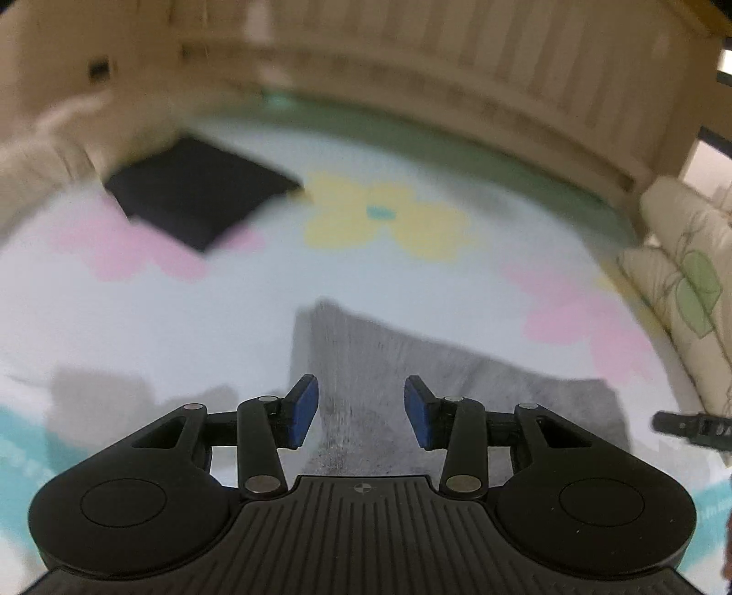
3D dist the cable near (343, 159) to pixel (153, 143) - not in frame
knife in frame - false
depth at pixel (346, 180) - 529 millimeters
pixel (243, 249) camera range - 340 millimeters
distance camera to the slatted wooden rail near (457, 91) - 752 millimeters
folded black garment (x, y) - (196, 192)
